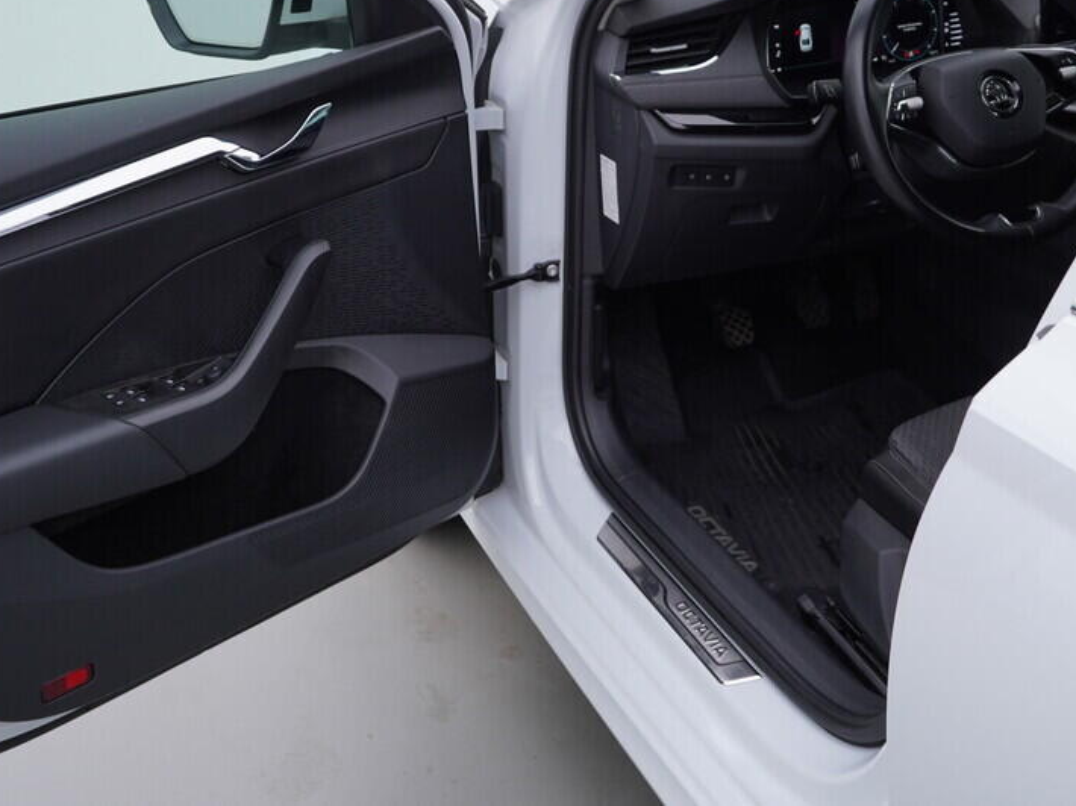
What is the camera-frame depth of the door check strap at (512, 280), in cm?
206.6
